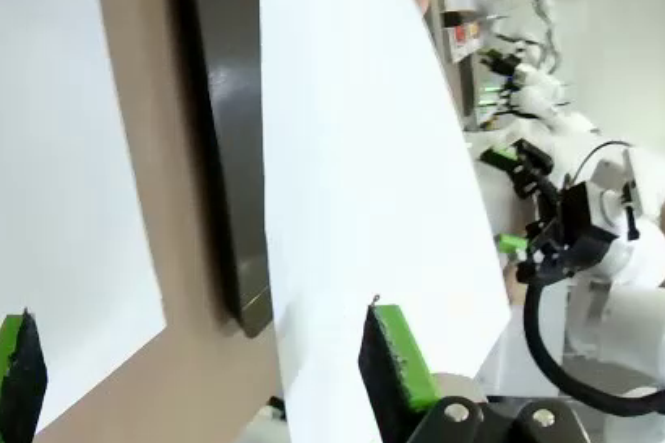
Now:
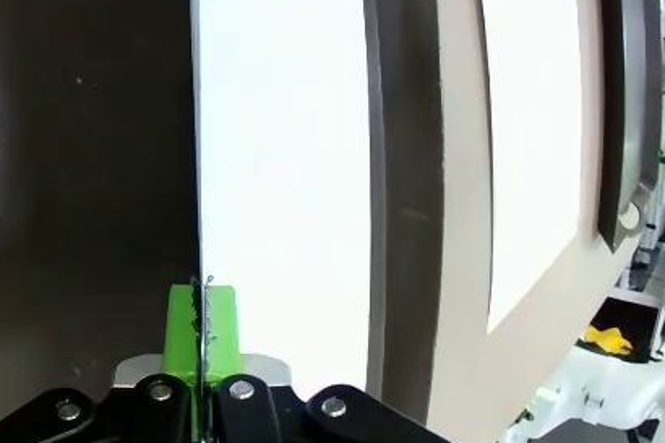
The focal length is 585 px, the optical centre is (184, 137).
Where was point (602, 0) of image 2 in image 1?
[182, 41]
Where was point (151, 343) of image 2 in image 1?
out of view
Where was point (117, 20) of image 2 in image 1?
out of view
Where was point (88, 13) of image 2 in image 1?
out of view
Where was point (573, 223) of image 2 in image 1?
[157, 316]
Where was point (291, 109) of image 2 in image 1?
out of view
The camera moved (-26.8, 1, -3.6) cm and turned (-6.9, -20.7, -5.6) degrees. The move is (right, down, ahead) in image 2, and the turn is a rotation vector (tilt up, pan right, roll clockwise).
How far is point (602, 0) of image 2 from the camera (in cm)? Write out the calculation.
In image 1: (182, 41)
Lens distortion: too large to triangulate
Depth by eye ≈ 51.8 cm
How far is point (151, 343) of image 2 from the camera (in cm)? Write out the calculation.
In image 1: out of view, so can't triangulate
Depth by eye ≈ 22.5 cm
